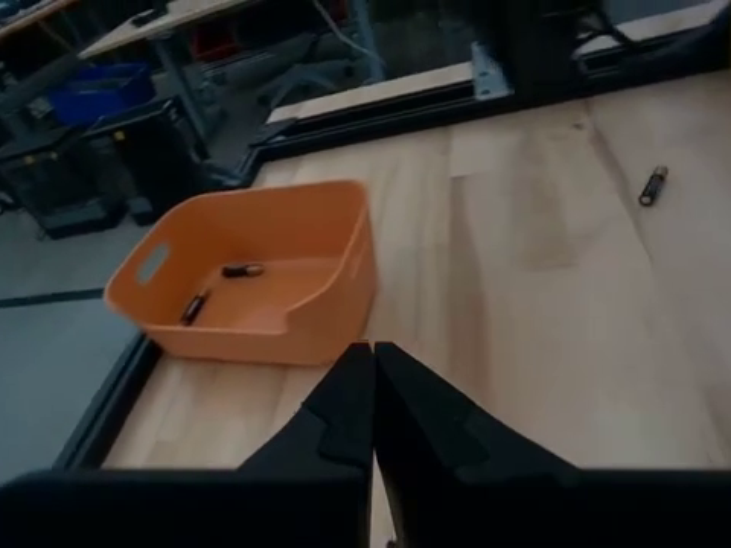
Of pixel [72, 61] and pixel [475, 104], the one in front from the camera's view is pixel [475, 104].
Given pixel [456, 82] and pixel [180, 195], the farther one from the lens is pixel [180, 195].
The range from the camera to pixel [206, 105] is 138.1 inches.
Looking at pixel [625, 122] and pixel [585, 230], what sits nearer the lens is pixel [585, 230].
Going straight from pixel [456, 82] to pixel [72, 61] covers 140.2 inches.
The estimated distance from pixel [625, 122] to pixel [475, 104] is 6.0 inches.
